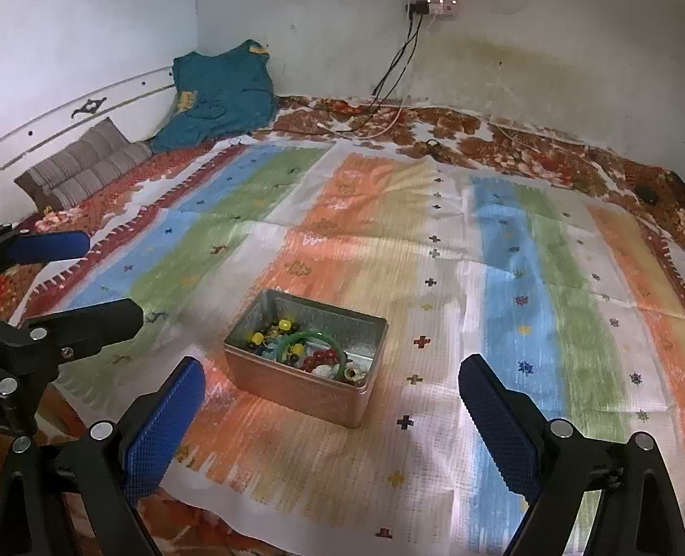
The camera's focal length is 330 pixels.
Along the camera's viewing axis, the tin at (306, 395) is 0.289 meters out.
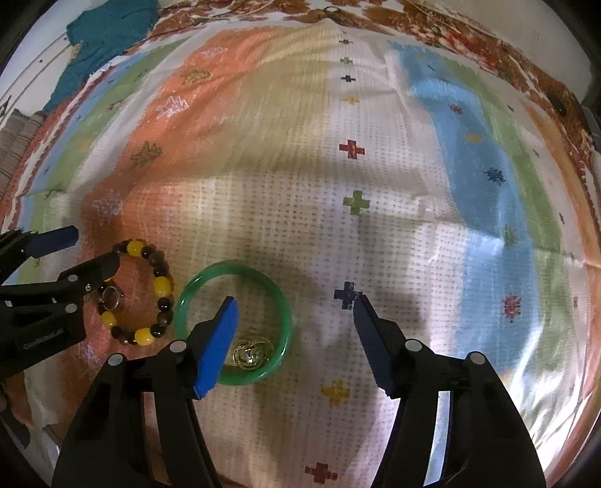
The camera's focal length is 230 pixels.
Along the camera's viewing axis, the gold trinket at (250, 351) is 0.121 meters out.
